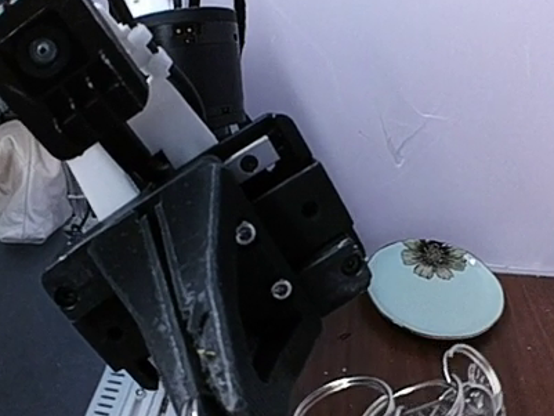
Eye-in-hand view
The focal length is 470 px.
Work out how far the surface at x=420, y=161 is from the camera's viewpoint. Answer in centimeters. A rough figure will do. Close to 66 cm.
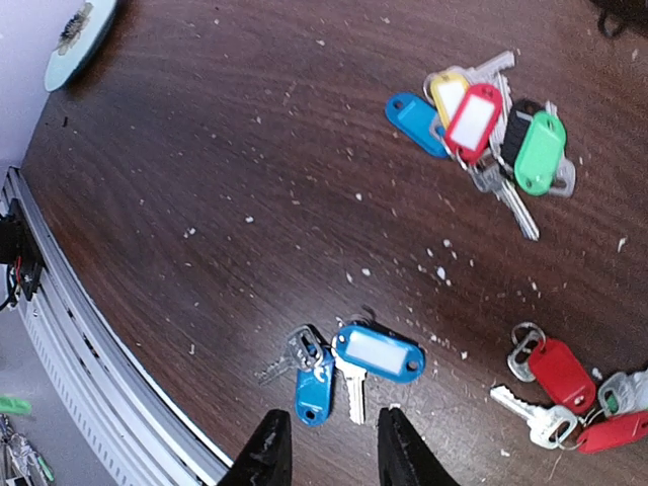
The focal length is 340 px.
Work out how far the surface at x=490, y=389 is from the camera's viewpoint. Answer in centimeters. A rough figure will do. Close to 15 cm.
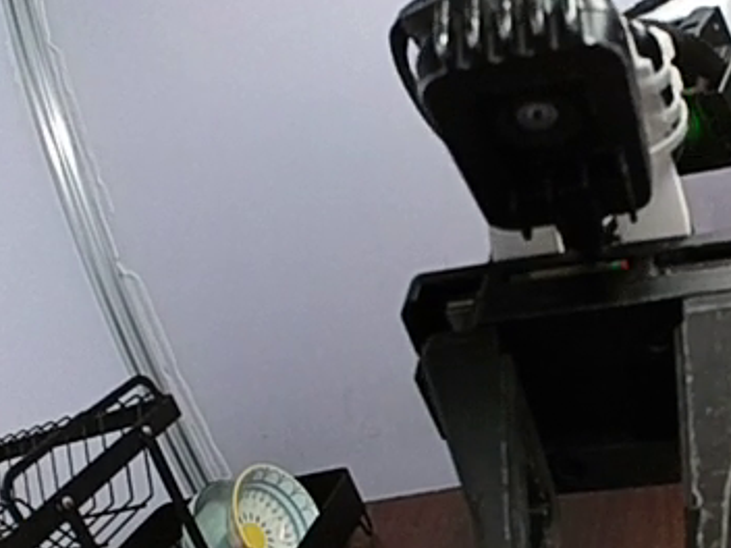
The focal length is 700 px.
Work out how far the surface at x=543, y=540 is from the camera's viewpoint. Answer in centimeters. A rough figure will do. Close to 15 cm.
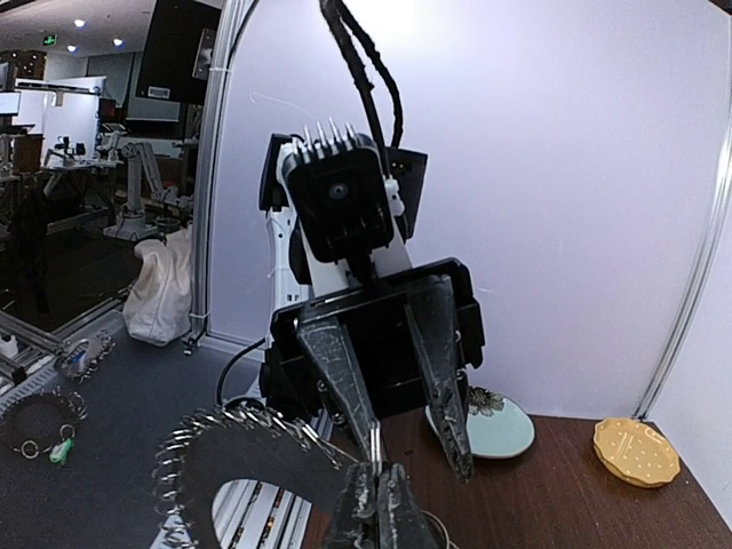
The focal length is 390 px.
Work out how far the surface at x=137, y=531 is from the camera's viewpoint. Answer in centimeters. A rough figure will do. Close to 31 cm.
